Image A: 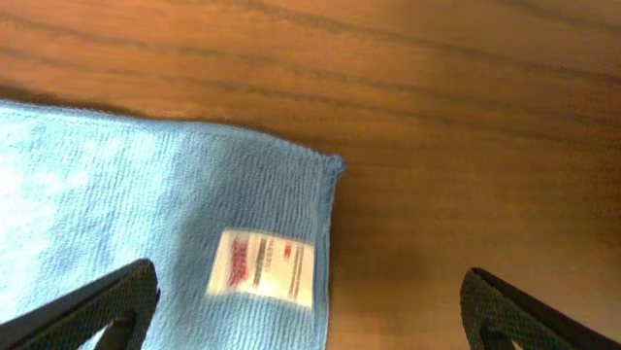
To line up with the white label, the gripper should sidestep left.
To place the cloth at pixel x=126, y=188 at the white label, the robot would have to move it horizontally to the right in the image.
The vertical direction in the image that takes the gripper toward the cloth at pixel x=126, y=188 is up.
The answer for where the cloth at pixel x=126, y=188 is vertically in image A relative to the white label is up.
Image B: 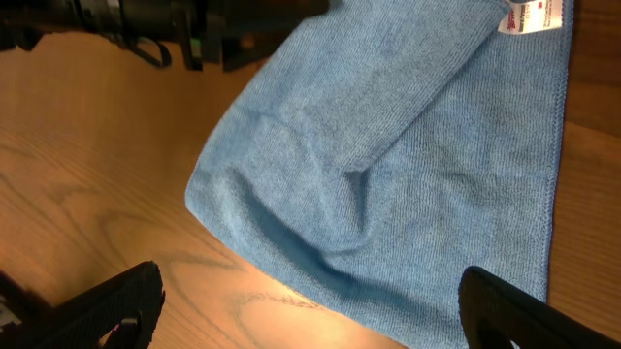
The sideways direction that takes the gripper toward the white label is right.
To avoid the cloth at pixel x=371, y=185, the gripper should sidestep left.
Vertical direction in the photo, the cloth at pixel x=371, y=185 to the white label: up.
